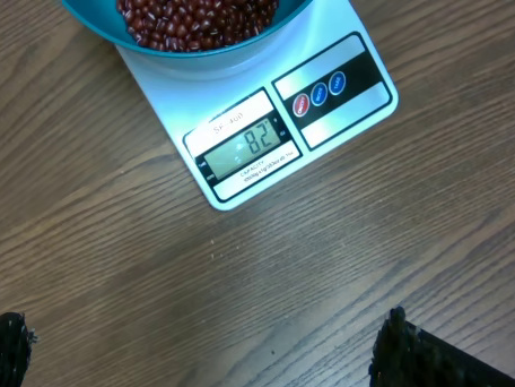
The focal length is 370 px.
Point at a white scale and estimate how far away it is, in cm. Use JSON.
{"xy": [258, 113], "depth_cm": 25.5}
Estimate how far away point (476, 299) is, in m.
0.269
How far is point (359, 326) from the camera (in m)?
0.276
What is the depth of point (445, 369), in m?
0.070
